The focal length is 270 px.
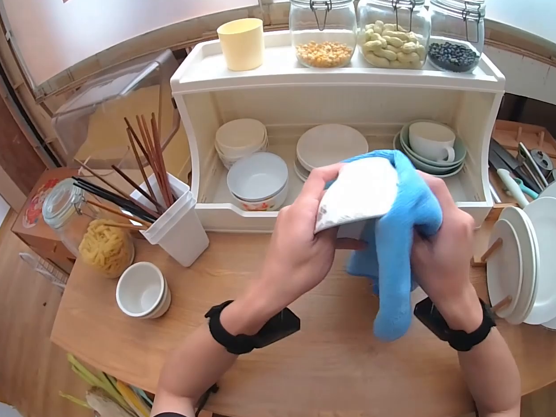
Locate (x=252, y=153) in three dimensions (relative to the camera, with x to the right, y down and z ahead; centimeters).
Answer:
(-5.2, -11.1, 54.2)

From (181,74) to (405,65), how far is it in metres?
0.37

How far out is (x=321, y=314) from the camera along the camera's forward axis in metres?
0.41

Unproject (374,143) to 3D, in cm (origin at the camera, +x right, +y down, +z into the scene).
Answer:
(22.6, -15.3, 59.9)

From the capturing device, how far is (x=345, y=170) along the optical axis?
0.790 feet

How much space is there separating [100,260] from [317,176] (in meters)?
0.44

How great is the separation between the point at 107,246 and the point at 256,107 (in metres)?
0.44

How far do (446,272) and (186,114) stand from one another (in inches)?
17.99

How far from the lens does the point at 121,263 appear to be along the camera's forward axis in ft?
1.55

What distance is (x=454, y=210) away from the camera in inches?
8.13

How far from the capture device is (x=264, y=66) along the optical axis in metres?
0.42

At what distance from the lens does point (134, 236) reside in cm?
53.1

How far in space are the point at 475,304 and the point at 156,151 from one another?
486mm

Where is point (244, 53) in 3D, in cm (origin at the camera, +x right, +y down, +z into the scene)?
(-5.7, -25.2, 39.1)

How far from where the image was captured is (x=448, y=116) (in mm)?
528

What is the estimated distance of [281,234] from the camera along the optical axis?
243 millimetres

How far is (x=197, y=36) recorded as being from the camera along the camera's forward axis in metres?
0.51
